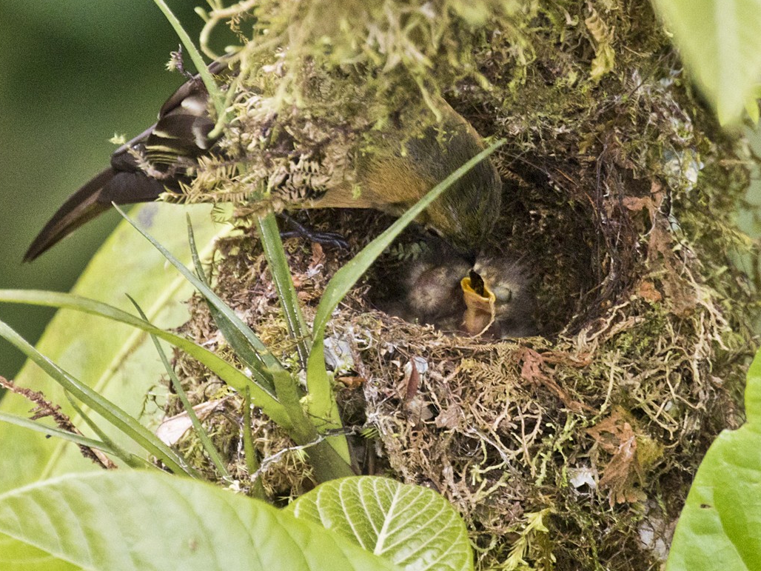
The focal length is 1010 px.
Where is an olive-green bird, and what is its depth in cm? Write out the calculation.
Pixel: (365, 189)
Edge pixels: (70, 196), (500, 182)
Size in the image = √((500 − 70)² + (196 − 182)²) = 430 px
Real size ≈ 10.5 cm
Depth = focal length × real size ÷ size in the image = 1010 × 10.5 ÷ 430 = 24.7 cm
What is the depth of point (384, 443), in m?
0.20
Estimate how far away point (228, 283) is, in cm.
23.5
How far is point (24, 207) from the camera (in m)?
0.30
